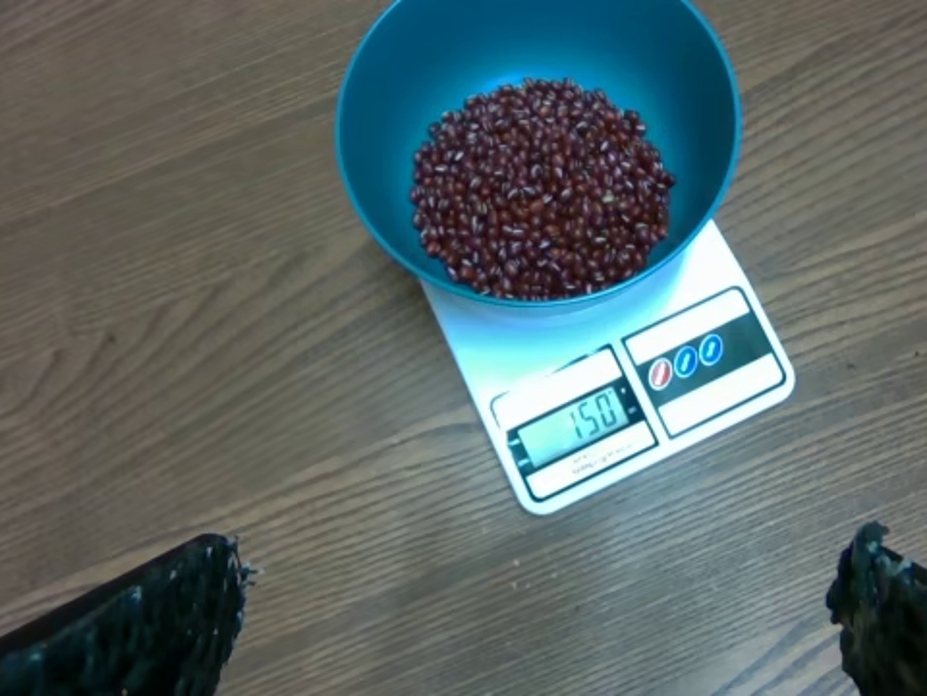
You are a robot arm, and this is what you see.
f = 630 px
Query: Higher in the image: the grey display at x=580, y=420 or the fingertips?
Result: The grey display at x=580, y=420.
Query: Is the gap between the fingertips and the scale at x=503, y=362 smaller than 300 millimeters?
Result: Yes.
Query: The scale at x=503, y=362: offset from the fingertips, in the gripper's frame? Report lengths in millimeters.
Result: 22 millimeters to the left; 73 millimeters down; 210 millimeters forward.
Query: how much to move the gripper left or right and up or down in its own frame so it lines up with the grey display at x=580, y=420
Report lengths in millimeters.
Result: 17 millimeters to the right; 97 millimeters down.
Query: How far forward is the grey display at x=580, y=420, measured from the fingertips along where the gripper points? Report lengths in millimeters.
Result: About 194 millimeters.
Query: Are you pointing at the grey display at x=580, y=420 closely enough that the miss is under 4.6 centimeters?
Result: No.
